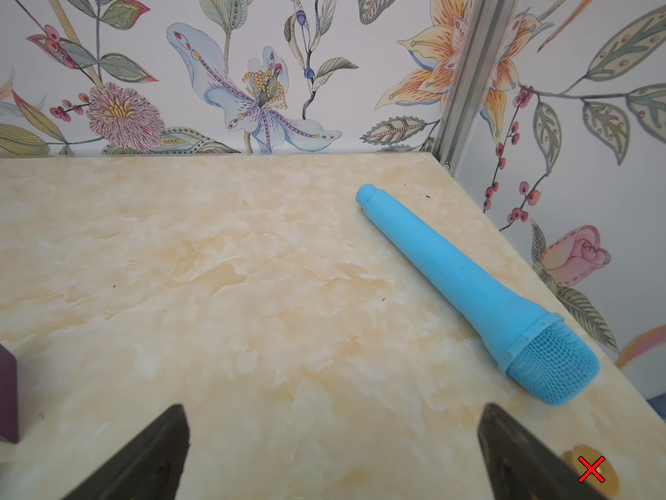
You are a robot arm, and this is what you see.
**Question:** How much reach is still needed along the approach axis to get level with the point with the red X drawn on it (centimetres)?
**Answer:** 3.6 centimetres

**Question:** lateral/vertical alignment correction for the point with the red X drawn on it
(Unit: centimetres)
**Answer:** right by 14.2 centimetres, down by 8.3 centimetres

